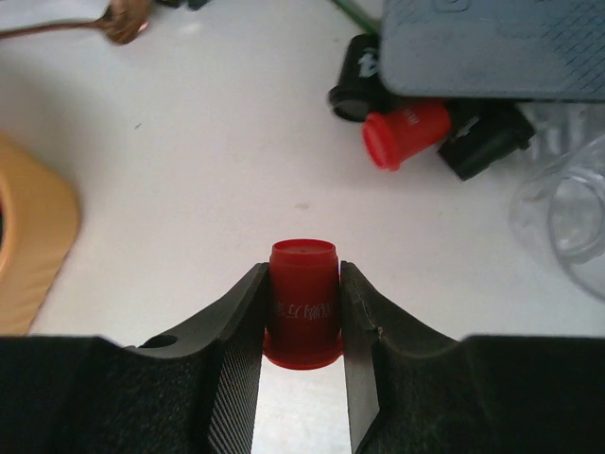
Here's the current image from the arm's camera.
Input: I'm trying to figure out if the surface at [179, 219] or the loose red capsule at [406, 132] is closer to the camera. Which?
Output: The loose red capsule at [406, 132]
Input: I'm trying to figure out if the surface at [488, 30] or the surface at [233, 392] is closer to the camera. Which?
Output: The surface at [233, 392]
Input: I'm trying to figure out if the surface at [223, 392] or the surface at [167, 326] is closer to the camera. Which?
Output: The surface at [223, 392]
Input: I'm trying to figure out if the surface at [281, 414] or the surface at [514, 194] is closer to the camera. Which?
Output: The surface at [514, 194]
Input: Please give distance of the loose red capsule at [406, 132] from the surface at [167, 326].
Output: 21.0 cm
